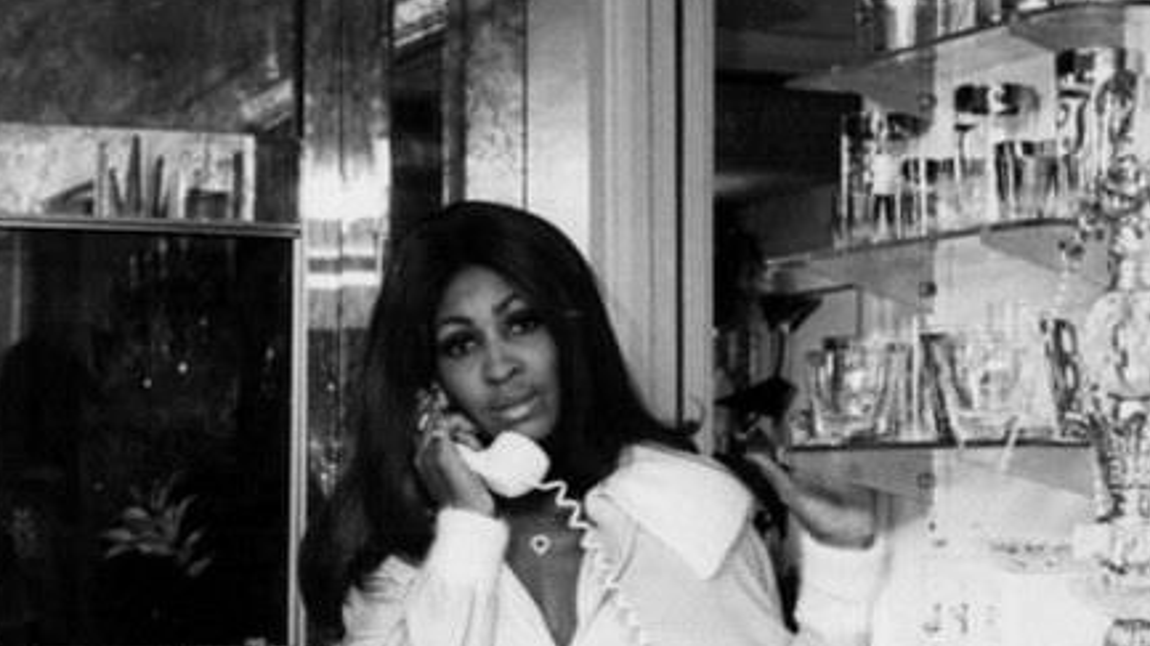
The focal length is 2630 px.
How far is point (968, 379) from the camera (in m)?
2.56
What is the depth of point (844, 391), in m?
2.78
